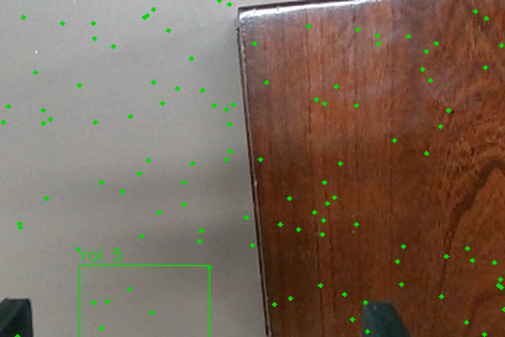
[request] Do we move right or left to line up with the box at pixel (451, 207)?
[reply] right
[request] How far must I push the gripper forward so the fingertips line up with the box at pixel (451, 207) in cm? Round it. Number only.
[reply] 20
